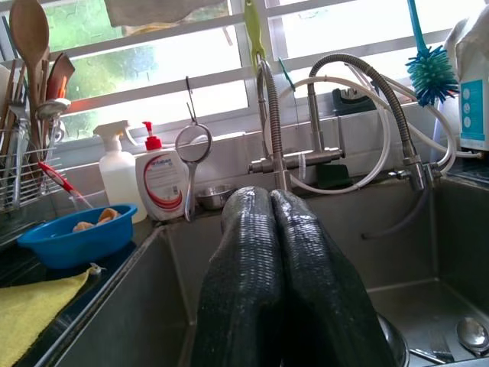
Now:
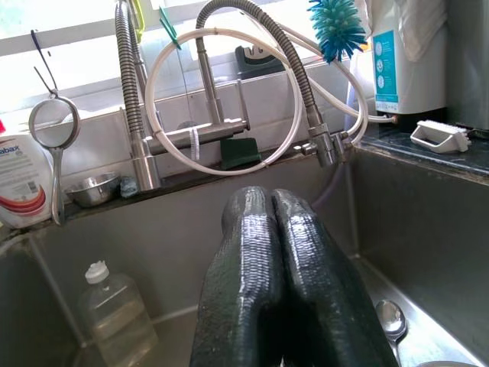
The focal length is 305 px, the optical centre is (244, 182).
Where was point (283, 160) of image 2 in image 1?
[372, 184]
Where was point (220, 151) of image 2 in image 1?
[316, 174]
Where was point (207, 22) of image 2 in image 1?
[318, 72]
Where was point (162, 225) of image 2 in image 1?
hidden
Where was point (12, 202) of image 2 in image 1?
[161, 200]
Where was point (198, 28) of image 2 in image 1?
[311, 76]
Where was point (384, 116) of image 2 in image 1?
[469, 152]
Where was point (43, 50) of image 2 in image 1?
[190, 90]
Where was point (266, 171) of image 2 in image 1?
[357, 193]
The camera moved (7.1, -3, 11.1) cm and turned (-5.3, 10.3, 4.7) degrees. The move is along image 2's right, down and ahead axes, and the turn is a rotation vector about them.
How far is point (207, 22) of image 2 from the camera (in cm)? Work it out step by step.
Match in image 1: (318, 72)
Lens distortion: small
Corrected for the turn = (318, 72) rotated by (5.3, -10.3, -4.7) degrees = (253, 38)
Disparity in x = 253 - 207 = 46 px
Pixels from centre = 253 - 244 = 9 px
Depth = (focal length × move right - pixels from centre × move ahead) / disparity = (305 × 7.1 - 9 × 11.1) / 46 = (2165.5 - 99.9) / 46 = 2065.6 / 46 = 44.9 cm
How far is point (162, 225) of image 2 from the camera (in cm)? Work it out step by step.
Match in image 1: hidden, so can't triangulate
Depth ≈ 48.9 cm
